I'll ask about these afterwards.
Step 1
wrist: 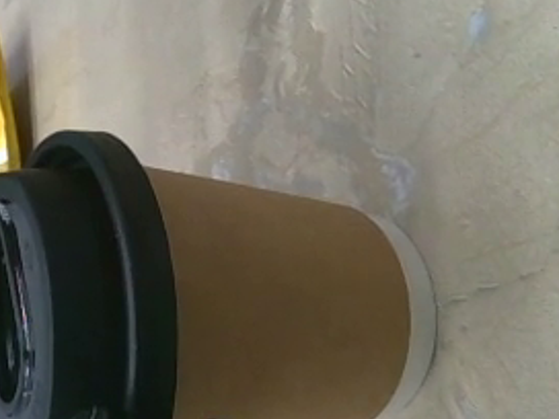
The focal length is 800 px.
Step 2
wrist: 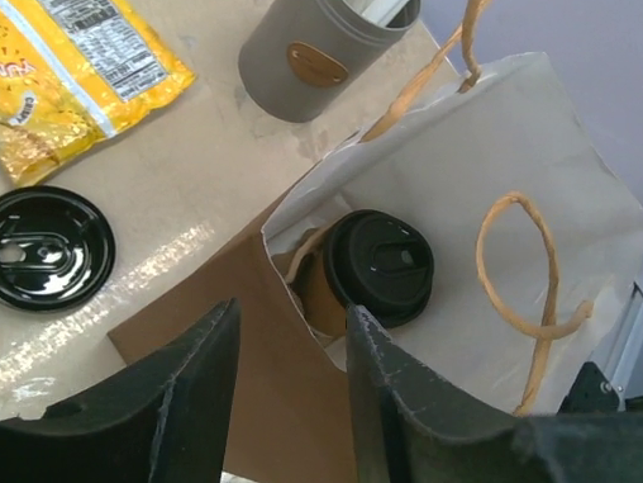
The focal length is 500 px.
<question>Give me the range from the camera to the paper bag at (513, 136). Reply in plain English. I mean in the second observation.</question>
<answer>Around 29.6 cm.</answer>
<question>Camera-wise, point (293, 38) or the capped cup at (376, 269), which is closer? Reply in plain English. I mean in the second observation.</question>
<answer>The capped cup at (376, 269) is nearer.</answer>
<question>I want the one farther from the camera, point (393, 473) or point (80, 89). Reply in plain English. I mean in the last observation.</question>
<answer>Point (80, 89) is deeper.</answer>
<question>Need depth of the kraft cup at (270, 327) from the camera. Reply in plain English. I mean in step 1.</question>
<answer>Maybe 17.5 cm.</answer>
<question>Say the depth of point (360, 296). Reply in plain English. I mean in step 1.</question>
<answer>I'd estimate 19.8 cm.</answer>
